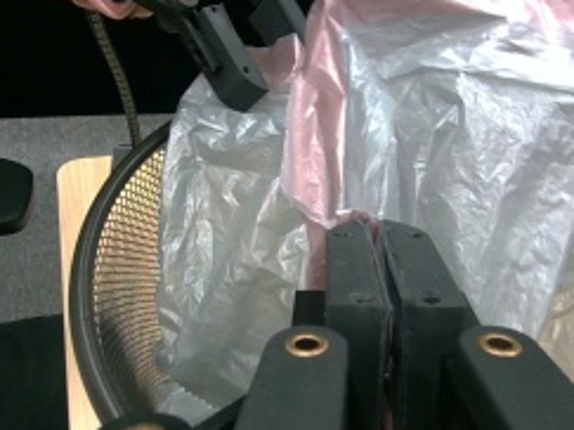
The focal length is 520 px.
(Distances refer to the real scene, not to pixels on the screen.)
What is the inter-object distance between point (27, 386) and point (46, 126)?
48.32 inches

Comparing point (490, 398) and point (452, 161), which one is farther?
point (452, 161)

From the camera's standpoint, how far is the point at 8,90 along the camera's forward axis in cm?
133.7

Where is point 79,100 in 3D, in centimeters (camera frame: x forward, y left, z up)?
(140.7, 54.4, 30.2)

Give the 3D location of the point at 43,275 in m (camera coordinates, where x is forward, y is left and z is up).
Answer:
(1.230, 0.560, -0.140)

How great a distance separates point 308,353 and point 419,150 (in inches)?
3.51

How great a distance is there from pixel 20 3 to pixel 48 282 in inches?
24.52

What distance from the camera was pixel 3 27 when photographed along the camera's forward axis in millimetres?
1216

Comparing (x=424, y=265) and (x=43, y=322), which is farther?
(x=43, y=322)

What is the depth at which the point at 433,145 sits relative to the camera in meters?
0.143

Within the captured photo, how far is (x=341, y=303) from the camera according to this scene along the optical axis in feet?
0.261

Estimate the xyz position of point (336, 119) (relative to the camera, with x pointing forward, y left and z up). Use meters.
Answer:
(0.135, -0.013, 0.025)

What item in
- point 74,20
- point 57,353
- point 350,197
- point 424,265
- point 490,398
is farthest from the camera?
point 74,20

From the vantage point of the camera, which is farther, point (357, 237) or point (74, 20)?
point (74, 20)

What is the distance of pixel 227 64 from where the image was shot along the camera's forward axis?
201 millimetres

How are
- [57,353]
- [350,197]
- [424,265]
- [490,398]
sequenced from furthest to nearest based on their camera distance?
[57,353] > [350,197] > [424,265] > [490,398]

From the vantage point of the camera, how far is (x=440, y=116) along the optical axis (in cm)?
14.4

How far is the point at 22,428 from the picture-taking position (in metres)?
0.451

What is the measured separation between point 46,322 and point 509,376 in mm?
564

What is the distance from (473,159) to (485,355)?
84 millimetres

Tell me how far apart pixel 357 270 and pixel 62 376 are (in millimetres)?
474

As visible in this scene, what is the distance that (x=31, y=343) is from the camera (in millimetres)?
509

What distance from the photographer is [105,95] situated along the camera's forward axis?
1.411 m
